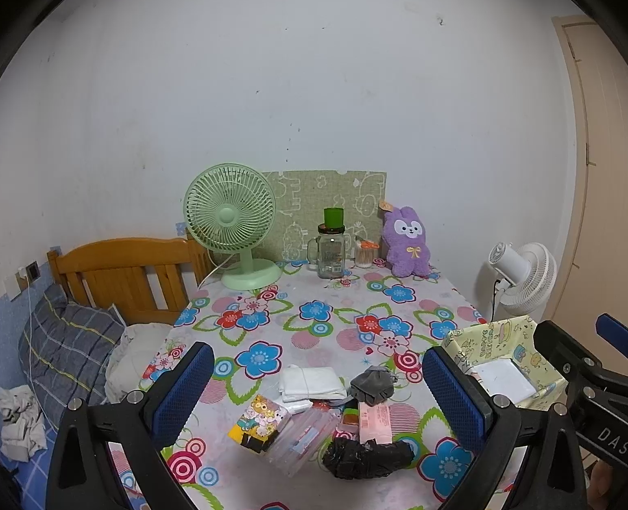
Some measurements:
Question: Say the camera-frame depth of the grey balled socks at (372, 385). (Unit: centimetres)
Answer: 27.7 cm.

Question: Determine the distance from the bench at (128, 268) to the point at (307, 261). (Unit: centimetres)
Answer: 69.0 cm.

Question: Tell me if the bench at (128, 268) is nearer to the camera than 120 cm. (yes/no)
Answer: Yes.

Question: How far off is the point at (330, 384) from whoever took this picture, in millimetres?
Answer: 314 mm.

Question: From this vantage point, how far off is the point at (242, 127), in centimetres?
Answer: 66.5 cm.

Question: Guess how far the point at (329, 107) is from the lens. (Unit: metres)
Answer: 0.656 m.

